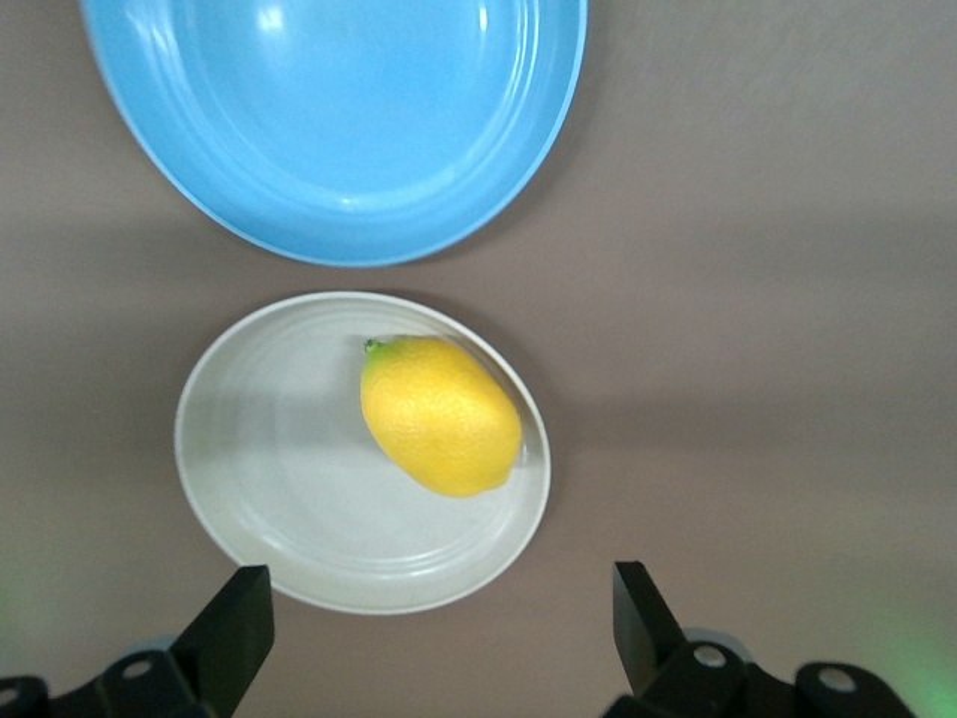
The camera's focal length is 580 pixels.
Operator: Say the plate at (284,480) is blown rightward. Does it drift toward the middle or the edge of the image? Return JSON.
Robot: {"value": "the middle"}
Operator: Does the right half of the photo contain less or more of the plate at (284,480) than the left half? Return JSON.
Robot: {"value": "less"}
